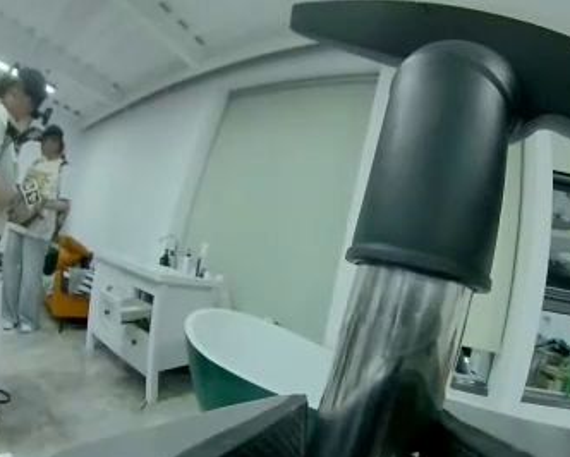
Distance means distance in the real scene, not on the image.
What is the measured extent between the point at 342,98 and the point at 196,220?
1616 millimetres

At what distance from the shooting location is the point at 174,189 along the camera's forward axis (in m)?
2.428

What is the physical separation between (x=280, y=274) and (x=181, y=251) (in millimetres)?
1036

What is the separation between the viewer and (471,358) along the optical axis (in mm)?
1196

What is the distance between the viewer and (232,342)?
124.9 cm

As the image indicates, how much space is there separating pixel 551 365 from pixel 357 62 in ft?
8.359

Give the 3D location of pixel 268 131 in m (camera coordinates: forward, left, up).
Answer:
(2.267, 0.157, 0.838)

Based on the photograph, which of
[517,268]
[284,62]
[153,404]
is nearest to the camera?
[517,268]

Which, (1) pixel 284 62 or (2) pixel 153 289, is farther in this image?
(1) pixel 284 62

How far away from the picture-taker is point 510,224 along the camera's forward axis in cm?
113.9

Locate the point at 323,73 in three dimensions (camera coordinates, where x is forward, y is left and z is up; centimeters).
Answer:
(210.5, -27.5, 134.3)

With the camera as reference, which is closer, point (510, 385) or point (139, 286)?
point (510, 385)

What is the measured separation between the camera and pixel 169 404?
1377 mm

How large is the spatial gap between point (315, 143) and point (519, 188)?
57.54 inches

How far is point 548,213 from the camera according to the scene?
0.900 metres

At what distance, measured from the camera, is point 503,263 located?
1108 millimetres

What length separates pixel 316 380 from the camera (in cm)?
113.5
